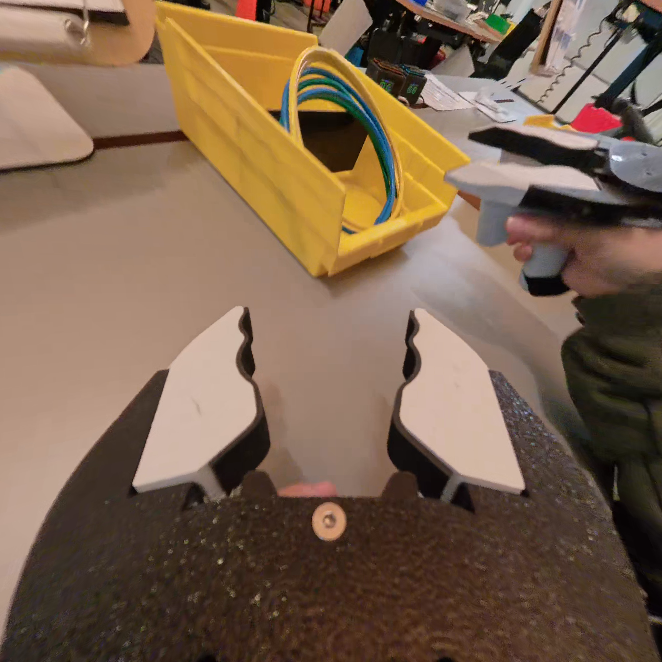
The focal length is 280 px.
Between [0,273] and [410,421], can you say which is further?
[0,273]

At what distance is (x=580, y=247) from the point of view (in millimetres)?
207

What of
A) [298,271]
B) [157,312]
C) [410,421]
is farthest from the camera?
[298,271]

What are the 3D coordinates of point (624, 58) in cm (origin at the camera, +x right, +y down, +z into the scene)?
(348.4, -323.9, 329.6)

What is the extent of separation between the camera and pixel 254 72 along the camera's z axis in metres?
0.351

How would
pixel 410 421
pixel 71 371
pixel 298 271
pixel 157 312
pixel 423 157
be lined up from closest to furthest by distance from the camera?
pixel 410 421 < pixel 71 371 < pixel 157 312 < pixel 298 271 < pixel 423 157

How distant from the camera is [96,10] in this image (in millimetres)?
195

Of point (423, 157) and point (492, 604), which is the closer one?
point (492, 604)

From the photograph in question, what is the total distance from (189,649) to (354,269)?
0.976 ft

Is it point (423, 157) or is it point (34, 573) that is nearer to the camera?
point (34, 573)

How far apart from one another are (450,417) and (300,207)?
218 mm

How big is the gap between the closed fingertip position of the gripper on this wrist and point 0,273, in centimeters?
23.3

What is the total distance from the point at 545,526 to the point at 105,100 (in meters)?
0.508

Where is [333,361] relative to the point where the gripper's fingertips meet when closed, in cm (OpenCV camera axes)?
(0.2, 3.7, 9.5)

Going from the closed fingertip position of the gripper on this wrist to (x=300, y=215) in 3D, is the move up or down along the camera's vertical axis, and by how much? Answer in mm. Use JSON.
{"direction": "up", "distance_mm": 92}

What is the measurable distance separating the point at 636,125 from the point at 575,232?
0.993 m

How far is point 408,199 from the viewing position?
1.206ft

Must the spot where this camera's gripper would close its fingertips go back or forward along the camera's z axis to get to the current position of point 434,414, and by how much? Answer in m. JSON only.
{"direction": "back", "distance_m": 0.070}

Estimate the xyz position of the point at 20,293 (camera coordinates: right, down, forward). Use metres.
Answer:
(-0.210, -0.025, 0.188)

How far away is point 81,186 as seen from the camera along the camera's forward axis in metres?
0.250

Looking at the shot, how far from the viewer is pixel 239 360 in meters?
0.092

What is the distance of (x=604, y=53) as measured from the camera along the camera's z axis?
2.530 meters

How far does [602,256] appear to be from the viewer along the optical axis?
0.656 ft

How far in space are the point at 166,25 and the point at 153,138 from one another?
0.101 m

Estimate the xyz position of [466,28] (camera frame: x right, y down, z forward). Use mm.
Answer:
(1250, -2791, 2565)

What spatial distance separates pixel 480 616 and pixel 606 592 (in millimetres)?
23

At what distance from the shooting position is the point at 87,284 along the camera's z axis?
0.206 m
